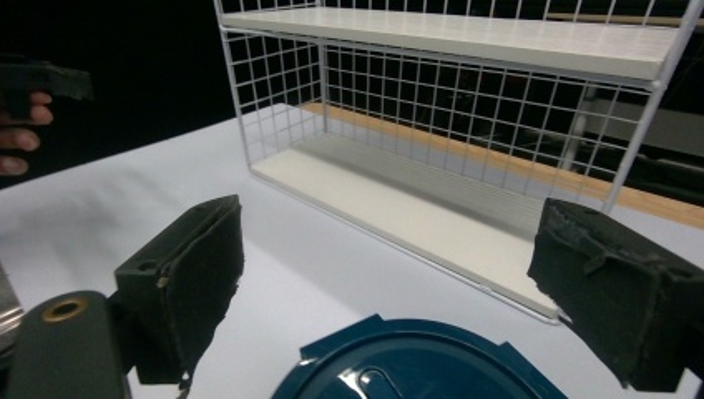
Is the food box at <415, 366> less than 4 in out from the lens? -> nope
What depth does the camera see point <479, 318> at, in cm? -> roughly 28.9 cm
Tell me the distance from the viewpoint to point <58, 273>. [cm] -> roughly 33.9 cm
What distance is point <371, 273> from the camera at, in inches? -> roughly 13.2 in
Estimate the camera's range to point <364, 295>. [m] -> roughly 0.313 m
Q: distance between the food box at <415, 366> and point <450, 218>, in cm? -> roughly 22.1 cm
